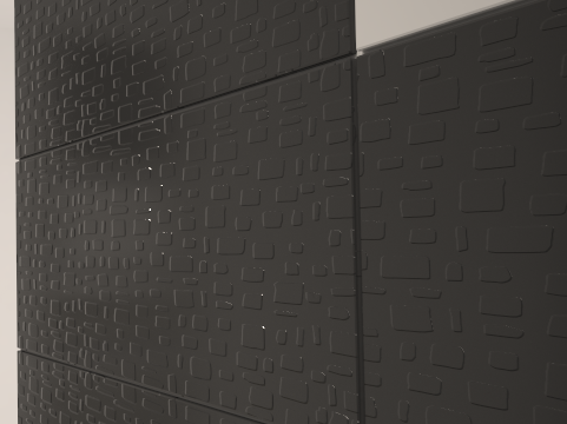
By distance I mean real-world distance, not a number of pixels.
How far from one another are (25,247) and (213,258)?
0.61 metres

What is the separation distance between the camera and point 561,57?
580 millimetres

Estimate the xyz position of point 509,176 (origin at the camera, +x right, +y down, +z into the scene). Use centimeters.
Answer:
(13, -2, 61)

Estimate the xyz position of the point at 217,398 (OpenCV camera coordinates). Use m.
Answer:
(-0.06, 0.17, 0.94)

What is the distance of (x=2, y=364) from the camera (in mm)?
5638

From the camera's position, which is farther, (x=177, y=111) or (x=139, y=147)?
(x=139, y=147)

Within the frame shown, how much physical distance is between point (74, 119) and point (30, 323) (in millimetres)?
338

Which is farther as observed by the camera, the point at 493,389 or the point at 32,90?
the point at 32,90

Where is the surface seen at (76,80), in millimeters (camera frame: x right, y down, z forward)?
(-258, -164, 1279)

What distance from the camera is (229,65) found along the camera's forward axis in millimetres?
917

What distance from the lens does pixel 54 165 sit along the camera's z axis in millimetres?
1355

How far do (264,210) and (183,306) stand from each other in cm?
19

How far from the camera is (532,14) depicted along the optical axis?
1.96ft

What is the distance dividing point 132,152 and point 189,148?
0.48 ft

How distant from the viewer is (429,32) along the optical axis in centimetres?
69

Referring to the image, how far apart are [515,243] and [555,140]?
6 cm

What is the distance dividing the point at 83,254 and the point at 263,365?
46cm

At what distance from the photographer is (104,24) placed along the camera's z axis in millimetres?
1192

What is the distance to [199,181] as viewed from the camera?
0.97 meters

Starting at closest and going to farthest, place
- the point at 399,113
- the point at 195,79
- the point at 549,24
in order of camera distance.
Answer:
the point at 549,24 < the point at 399,113 < the point at 195,79

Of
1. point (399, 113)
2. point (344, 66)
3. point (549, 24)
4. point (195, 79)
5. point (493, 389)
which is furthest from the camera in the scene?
point (195, 79)

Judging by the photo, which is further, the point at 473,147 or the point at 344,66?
the point at 344,66

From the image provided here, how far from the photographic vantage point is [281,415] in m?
0.84
